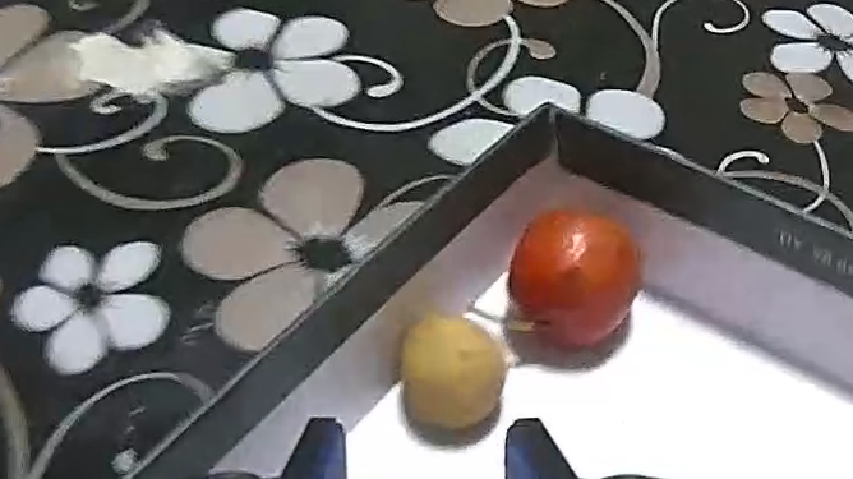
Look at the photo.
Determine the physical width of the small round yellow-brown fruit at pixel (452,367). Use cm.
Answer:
It's about 2.2 cm across.
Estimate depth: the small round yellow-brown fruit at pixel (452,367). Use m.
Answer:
0.196 m from the camera.
